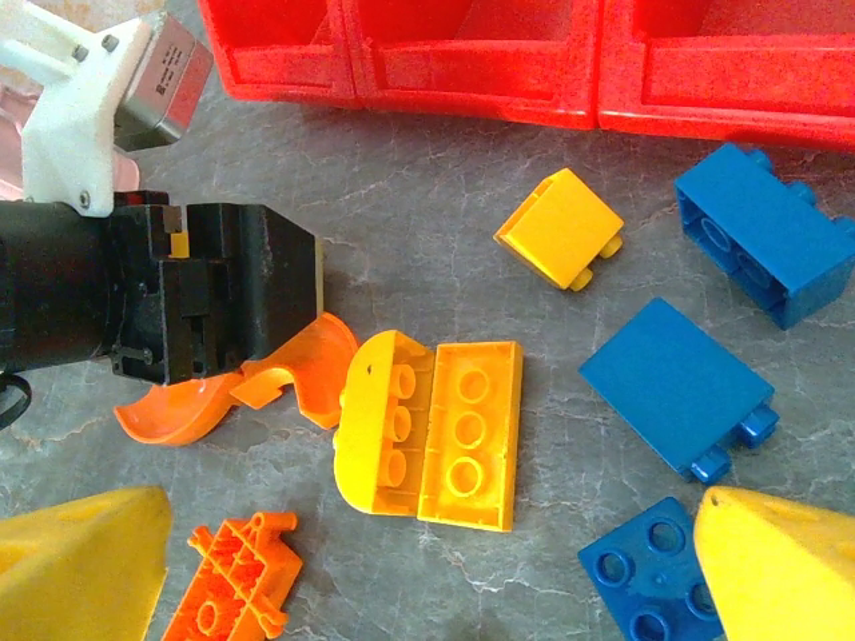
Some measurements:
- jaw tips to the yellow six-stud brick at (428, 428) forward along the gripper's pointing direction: 9.2 cm
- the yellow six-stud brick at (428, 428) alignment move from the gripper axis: 0.2 cm left and 5.3 cm down
